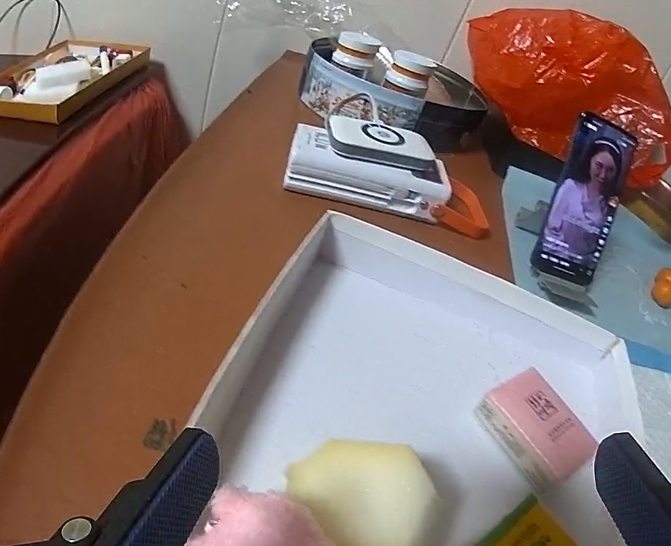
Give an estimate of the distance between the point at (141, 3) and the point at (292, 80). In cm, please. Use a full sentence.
Measured point to point, the point at (141, 3) and the point at (292, 80) are 38.4cm apart.

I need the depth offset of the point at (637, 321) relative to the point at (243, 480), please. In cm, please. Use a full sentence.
The front-to-back separation from the point at (243, 480) back to the point at (637, 321) is 20.2cm.

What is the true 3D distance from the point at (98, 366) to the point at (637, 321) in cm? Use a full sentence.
The direct distance between the point at (98, 366) and the point at (637, 321) works out to 48.9cm.

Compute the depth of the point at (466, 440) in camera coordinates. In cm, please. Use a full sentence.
The point at (466, 440) appears at a camera distance of 25.1cm.

